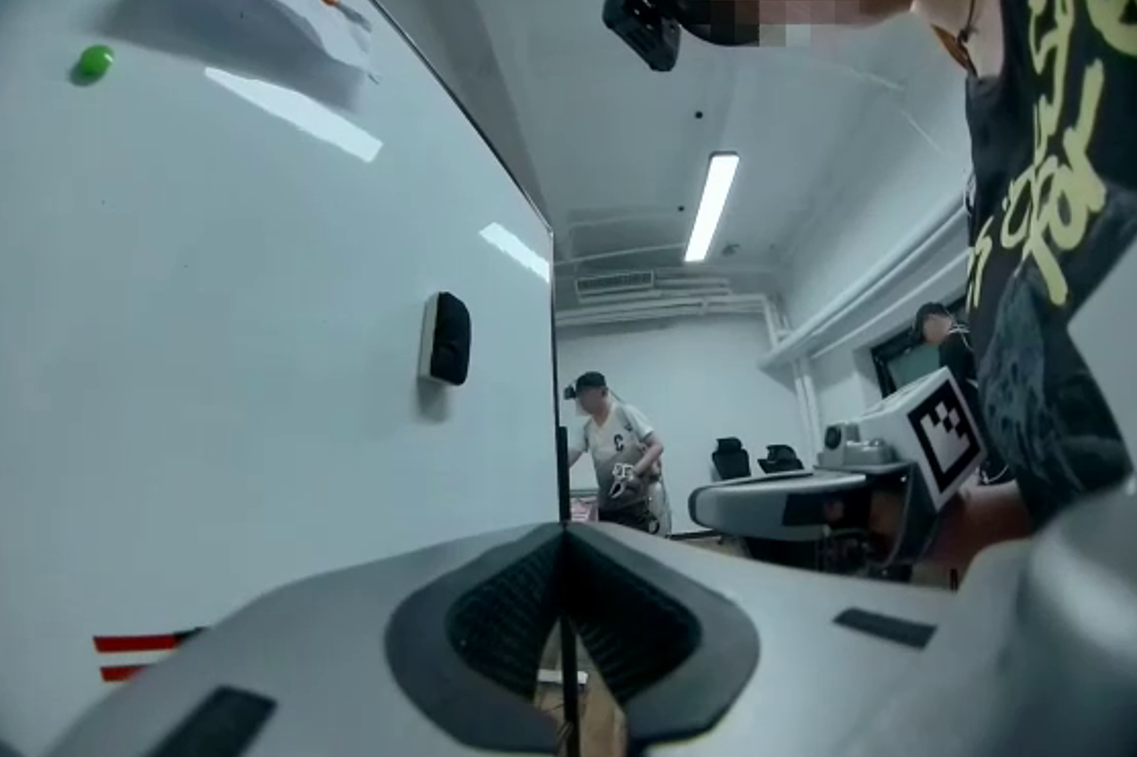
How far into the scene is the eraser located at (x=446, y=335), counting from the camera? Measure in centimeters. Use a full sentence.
The camera sees the eraser located at (x=446, y=335) at a depth of 34.1 centimeters.
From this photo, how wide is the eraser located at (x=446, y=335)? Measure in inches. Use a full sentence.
To fit around the eraser located at (x=446, y=335), the fingers should spread 2.3 inches.
